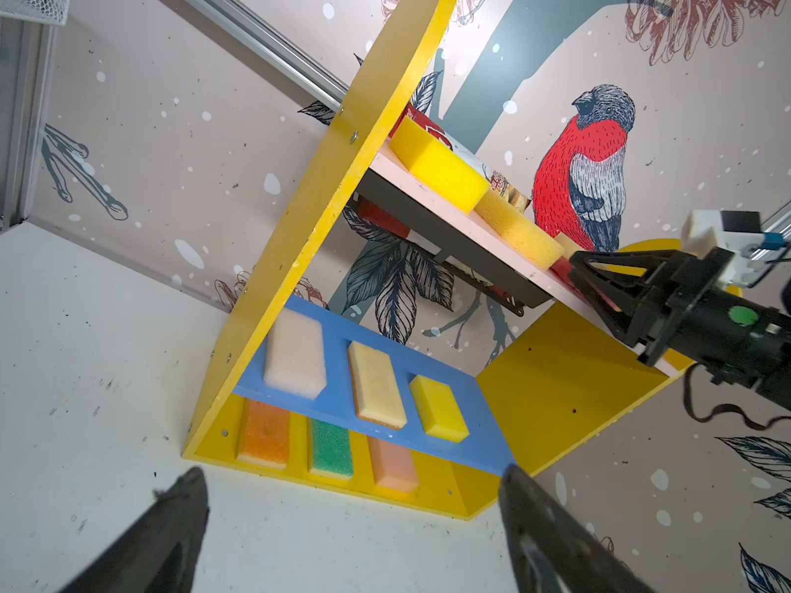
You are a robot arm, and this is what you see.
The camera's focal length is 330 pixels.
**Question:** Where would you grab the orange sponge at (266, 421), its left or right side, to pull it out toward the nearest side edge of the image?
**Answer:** left

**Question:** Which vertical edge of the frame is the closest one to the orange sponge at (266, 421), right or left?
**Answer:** left

